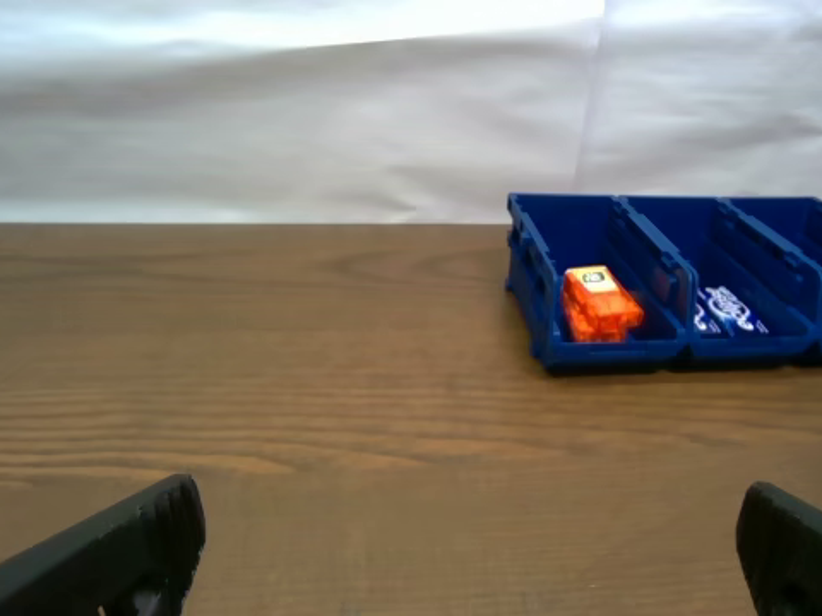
Tell me the along-axis distance from the gripper's tips to the orange candy. (in centimetres) Roughly is fine. Tell me briefly.
Answer:
29 cm in the pointing direction.
The orange candy sits on which side of the fingers, left or right? Tell me briefly.
Answer:
Right, no doubt.
